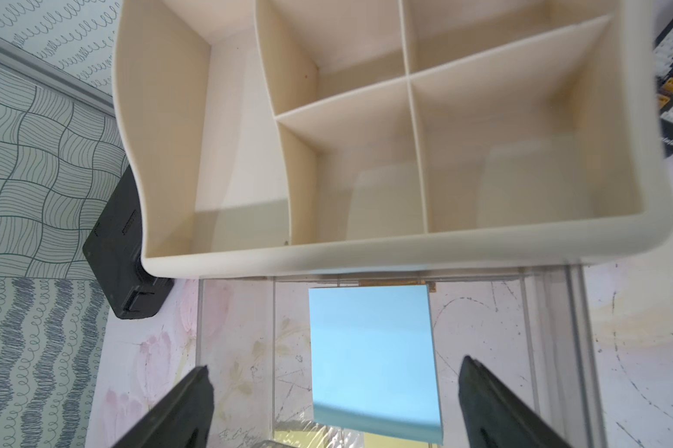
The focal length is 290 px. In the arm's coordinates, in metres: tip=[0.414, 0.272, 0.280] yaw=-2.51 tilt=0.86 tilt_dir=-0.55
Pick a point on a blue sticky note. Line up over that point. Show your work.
Blue sticky note: pixel (373, 356)
Where the gripper would land: (392, 355)
Gap right in the image ≈ -0.011 m
Gap up in the image ≈ -0.002 m
Image right, in the arm's axes = (cos(yaw), sin(yaw)) = (cos(-2.51), sin(-2.51)) = (-0.807, -0.590)
Image up, in the arm's axes = (-sin(yaw), cos(yaw)) = (0.590, -0.807)
Move = gap right · image right + gap up · image up = -0.011 · (-0.807, -0.590) + (-0.002) · (0.590, -0.807) = (0.008, 0.008) m
Goal = tip + move = (0.414, 0.272) + (0.008, 0.008) = (0.422, 0.280) m
Length of the move = √(0.008² + 0.008²) = 0.011 m
Lined up to begin with (within 0.02 m)? 0.011 < 0.02, so yes
